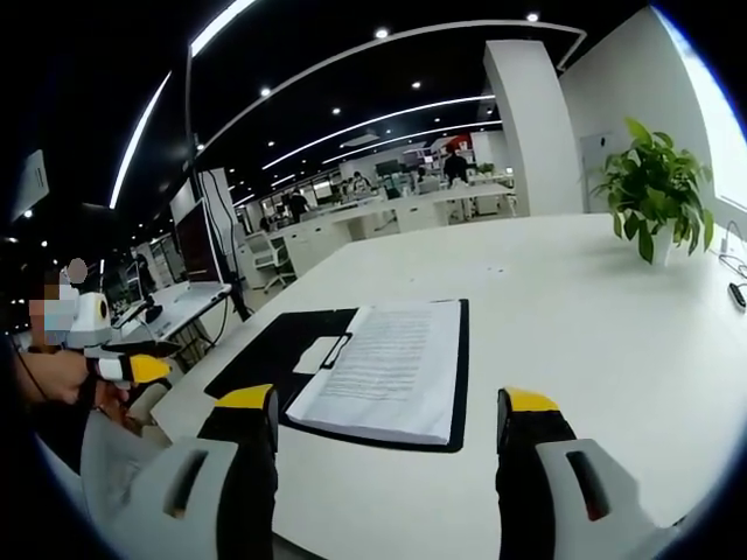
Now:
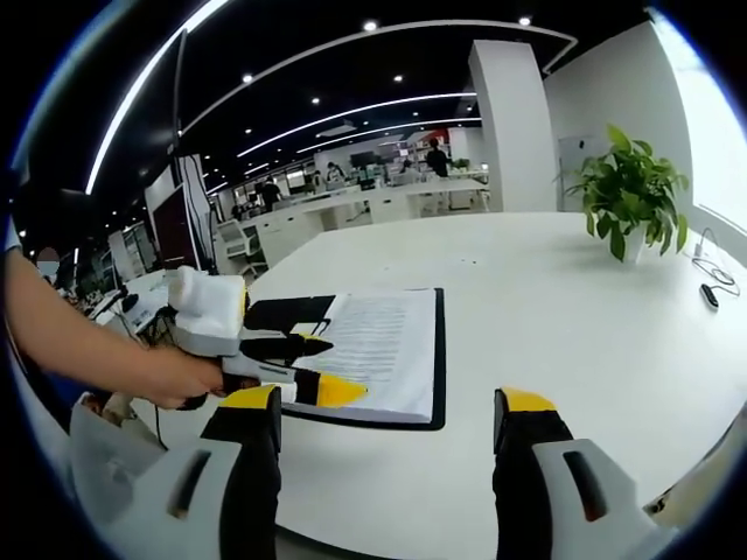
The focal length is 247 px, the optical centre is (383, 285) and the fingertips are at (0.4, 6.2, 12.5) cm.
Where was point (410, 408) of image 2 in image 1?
[427, 429]
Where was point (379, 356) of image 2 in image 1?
[399, 373]
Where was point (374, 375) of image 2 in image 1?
[392, 393]
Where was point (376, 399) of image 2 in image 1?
[393, 419]
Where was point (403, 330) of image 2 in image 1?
[425, 345]
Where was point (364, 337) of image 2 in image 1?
[385, 353]
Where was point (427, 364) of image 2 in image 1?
[448, 382]
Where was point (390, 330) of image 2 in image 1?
[412, 345]
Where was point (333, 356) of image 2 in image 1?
[352, 373]
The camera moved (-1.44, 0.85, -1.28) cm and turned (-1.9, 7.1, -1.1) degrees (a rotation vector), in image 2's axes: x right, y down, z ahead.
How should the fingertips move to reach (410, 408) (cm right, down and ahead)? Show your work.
Match in image 1: (427, 429)
Lens distortion: too large to triangulate
Estimated depth ~ 25.2 cm
Right of the camera ~ 3.1 cm
Down from the camera ~ 13.8 cm
From the fingertips = (right, down, depth) - fingertips = (3.1, 13.8, 25.2) - (0.4, 6.2, 12.5) = (2.7, 7.6, 12.7) cm
Would the fingertips close on that exact spot? no
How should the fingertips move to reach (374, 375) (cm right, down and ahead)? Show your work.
Match in image 1: (392, 393)
Lens distortion: too large to triangulate
Estimated depth ~ 31.0 cm
Right of the camera ~ -1.2 cm
Down from the camera ~ 11.8 cm
From the fingertips = (right, down, depth) - fingertips = (-1.2, 11.8, 31.0) - (0.4, 6.2, 12.5) = (-1.6, 5.6, 18.5) cm
Would the fingertips close on that exact spot? no
